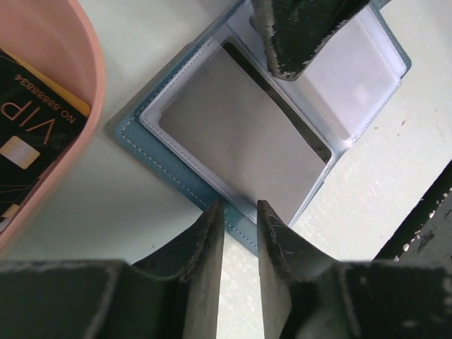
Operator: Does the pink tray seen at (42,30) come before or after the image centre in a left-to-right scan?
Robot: before
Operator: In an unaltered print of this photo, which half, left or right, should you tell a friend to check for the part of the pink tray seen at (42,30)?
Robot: left
